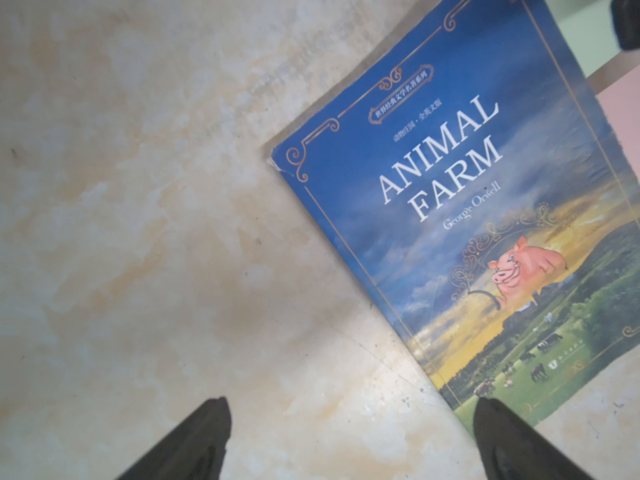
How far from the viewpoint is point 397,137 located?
0.458 feet

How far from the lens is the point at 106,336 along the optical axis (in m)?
0.15

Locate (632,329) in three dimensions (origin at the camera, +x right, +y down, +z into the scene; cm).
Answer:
(19.0, 5.1, 14.9)

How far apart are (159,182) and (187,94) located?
0.04 meters

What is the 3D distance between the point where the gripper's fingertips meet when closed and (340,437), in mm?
83

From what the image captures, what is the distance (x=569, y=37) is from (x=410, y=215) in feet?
0.41

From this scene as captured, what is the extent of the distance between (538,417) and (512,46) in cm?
19.9

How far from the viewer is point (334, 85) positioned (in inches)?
5.61

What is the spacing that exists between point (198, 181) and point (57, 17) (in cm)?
9.7

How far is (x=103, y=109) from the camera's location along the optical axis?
0.14m

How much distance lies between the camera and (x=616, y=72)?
0.14m

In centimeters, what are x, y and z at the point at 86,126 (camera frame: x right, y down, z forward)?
(-11.8, -5.4, 14.5)

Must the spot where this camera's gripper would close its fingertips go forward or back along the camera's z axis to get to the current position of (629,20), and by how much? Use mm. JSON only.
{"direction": "back", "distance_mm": 29}

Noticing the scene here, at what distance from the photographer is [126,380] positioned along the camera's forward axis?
15.3 cm

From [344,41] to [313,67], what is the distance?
0.81 inches

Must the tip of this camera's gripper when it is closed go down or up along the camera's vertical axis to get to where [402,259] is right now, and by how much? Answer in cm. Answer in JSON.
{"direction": "up", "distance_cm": 4.2}

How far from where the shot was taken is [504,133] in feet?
0.46

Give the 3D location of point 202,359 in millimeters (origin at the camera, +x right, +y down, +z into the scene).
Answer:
(-64, 62, 153)

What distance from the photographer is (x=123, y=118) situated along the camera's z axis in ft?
0.47

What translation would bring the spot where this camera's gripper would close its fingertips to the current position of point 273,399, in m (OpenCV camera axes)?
(-0.033, 0.033, 0.060)

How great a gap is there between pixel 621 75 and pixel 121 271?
293 millimetres

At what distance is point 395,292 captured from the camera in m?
0.15
